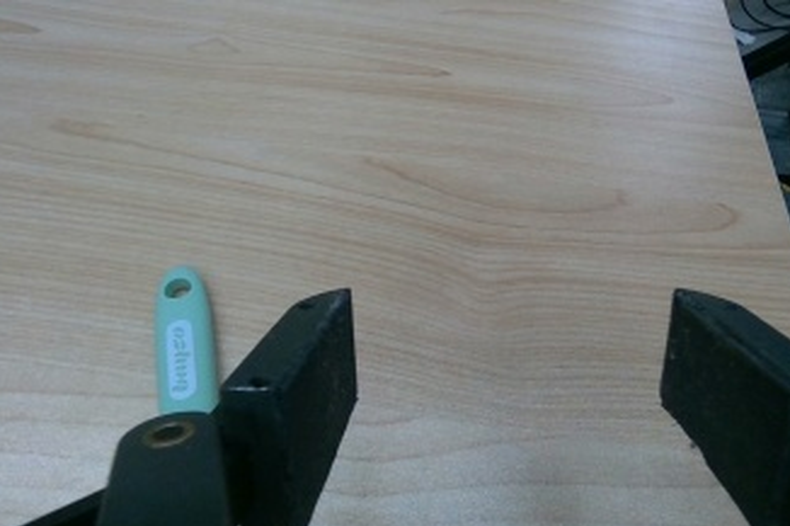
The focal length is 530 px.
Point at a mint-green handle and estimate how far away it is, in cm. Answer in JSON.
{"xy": [182, 328], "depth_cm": 14.8}
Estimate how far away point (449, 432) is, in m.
0.145
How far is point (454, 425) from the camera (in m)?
0.146
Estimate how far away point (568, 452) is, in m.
0.144
